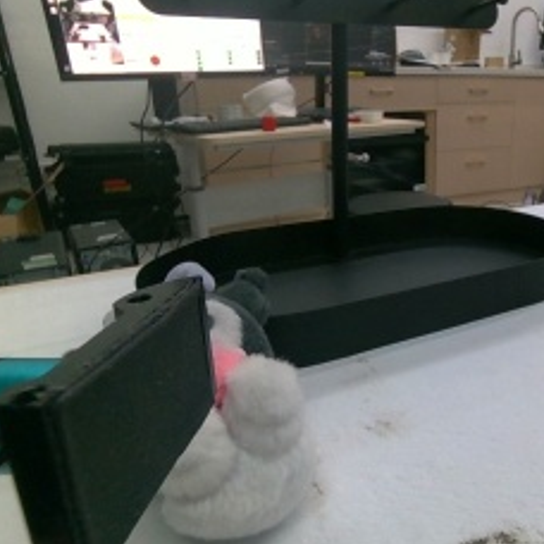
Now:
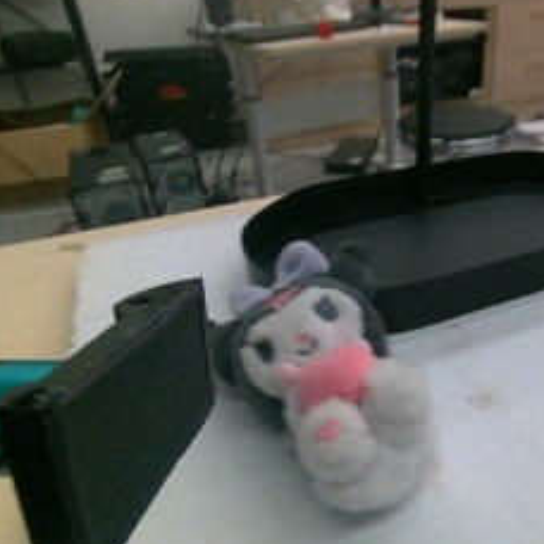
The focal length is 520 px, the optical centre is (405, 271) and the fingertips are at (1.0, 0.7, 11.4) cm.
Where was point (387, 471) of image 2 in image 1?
[248, 482]
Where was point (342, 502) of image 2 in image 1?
[191, 524]
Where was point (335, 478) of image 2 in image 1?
[180, 489]
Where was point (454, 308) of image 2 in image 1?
[360, 344]
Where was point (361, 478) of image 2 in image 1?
[214, 490]
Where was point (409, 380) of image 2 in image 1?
[276, 376]
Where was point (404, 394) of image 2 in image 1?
[268, 389]
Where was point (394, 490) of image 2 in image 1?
[256, 506]
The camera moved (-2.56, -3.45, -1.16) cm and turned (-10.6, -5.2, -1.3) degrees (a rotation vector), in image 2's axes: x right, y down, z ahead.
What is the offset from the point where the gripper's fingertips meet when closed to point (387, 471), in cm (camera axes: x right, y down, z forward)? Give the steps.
Match in image 1: (248, 482)
Lens distortion: small
Corrected for the turn = (248, 482) rotated by (10.6, 5.2, 1.3) degrees = (302, 371)
Parallax in y = 371 - 471 = -100 px
Pixels from centre = 371 - 271 = 100 px
Depth = (focal length * move down - pixels from centre * move ahead) / parallax = (520 * (-3.45) - 100 * (-1.16)) / (-100) = (-1794 - (-116)) / (-100) = -1678 / (-100) = 16.8 cm
Right of the camera = (x - centre x) * depth / focal length = (387 - 405) * 16.8 / 520 = -0.6 cm
Down from the camera = (y - centre y) * depth / focal length = (471 - 271) * 16.8 / 520 = 6.5 cm
Offset = (right, down, depth) - fingertips = (-0.6, 6.5, 16.8) - (1.0, 0.7, 11.4) = (-1.6, 5.8, 5.4) cm
Would closing now pinch that exact spot? no
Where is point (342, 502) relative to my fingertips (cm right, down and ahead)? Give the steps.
Match in image 1: (191, 524)
Lens distortion: small
Corrected for the turn = (191, 524) rotated by (10.6, 5.2, 1.3) degrees = (252, 404)
Parallax in y = 404 - 502 = -98 px
Pixels from centre = 404 - 271 = 133 px
Depth = (focal length * move down - pixels from centre * move ahead) / parallax = (520 * (-3.45) - 133 * (-1.16)) / (-98) = (-1794 - (-154.28)) / (-98) = -1639.72 / (-98) = 16.7 cm
Right of the camera = (x - centre x) * depth / focal length = (342 - 405) * 16.7 / 520 = -2.0 cm
Down from the camera = (y - centre y) * depth / focal length = (502 - 271) * 16.7 / 520 = 7.4 cm
Offset = (right, down, depth) - fingertips = (-2.0, 7.4, 16.7) - (1.0, 0.7, 11.4) = (-3.0, 6.7, 5.3) cm
Would closing now pinch that exact spot? no
